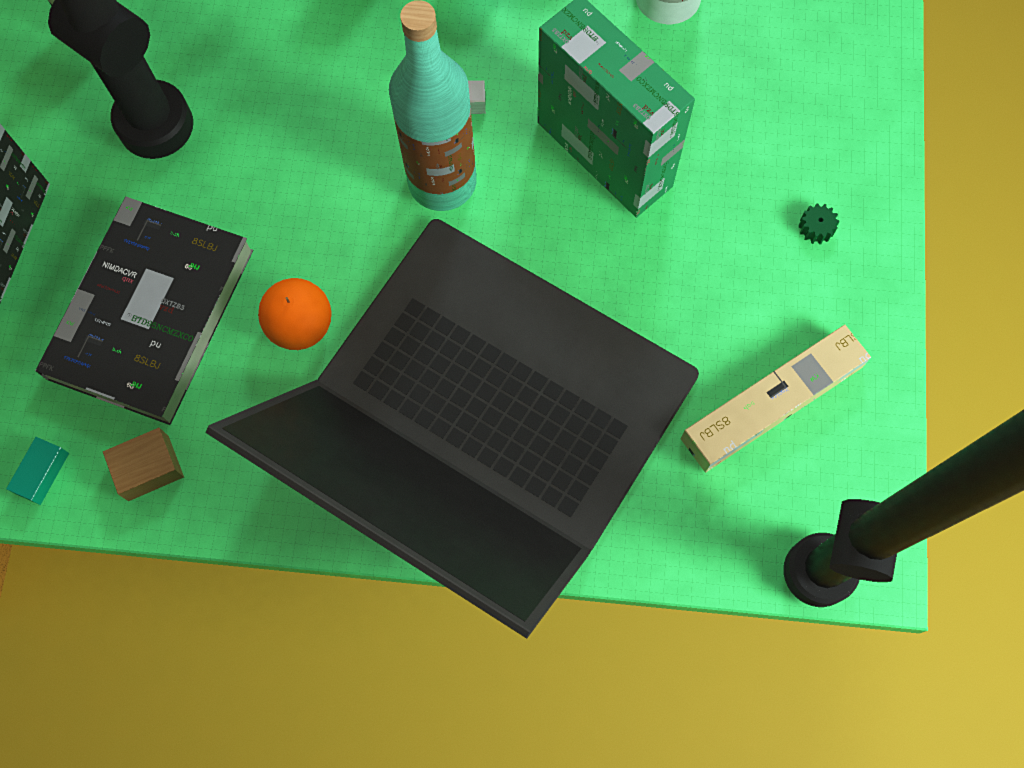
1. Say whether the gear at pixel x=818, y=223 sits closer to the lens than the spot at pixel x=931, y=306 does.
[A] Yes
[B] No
[A]
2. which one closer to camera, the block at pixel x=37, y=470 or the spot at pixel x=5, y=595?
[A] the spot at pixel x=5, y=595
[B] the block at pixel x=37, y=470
[B]
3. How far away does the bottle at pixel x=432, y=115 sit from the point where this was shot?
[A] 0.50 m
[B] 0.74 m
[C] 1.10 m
[C]
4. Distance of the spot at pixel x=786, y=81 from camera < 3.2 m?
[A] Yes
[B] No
[A]
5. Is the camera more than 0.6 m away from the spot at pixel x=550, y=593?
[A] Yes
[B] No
[A]
